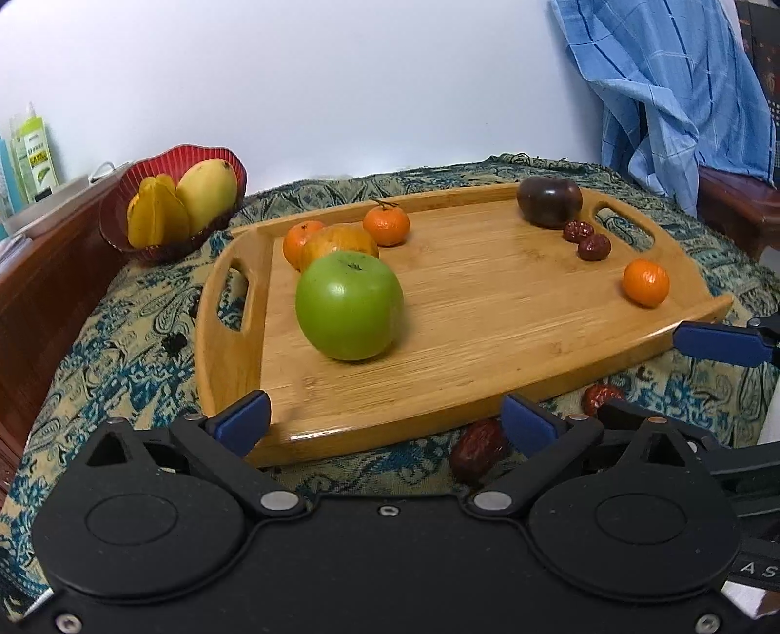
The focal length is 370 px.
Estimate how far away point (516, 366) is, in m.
0.196
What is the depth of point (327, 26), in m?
0.497
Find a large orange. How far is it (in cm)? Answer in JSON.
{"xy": [646, 280], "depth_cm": 20.7}
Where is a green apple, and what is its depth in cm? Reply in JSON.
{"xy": [347, 296], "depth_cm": 18.1}
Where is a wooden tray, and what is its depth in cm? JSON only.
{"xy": [505, 309], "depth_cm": 23.5}
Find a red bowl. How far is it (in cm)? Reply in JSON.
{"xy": [183, 157], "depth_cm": 47.8}
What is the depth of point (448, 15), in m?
0.515
